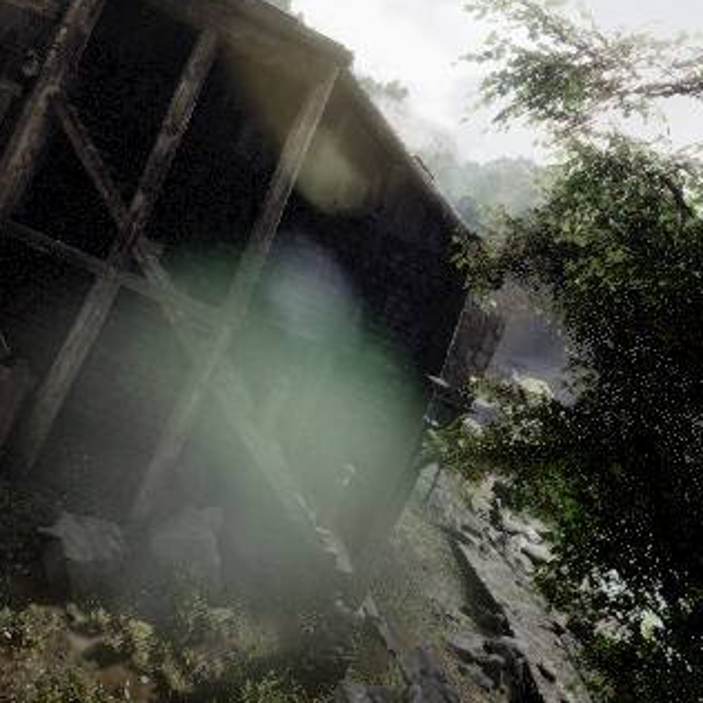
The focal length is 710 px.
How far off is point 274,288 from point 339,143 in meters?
3.52

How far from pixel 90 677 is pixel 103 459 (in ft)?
15.9

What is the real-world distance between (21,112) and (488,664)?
49.3 feet

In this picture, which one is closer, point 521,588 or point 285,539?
point 285,539

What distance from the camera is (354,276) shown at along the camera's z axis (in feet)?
52.3

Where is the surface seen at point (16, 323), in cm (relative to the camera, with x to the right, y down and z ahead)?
(-705, -62, 1475)

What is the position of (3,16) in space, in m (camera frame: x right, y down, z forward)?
(-6.21, -5.92, 11.53)

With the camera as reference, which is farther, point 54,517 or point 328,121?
point 328,121

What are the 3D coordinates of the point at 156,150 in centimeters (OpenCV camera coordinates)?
(-357, -369, 1243)

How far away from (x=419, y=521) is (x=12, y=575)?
13.0 metres

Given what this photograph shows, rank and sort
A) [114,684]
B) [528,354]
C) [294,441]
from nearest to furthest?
[114,684], [294,441], [528,354]

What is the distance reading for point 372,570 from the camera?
532 inches

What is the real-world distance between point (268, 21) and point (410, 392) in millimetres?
8843

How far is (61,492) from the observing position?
1371 centimetres

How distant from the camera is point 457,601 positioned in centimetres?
1960

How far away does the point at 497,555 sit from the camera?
907 inches

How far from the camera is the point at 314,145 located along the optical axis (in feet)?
49.9

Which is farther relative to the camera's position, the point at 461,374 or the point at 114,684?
the point at 461,374

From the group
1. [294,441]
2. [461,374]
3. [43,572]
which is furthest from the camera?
[461,374]

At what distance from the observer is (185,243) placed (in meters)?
15.1

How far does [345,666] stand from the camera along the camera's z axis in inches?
538

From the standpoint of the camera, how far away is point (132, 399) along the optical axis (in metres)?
15.7

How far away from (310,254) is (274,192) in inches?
113
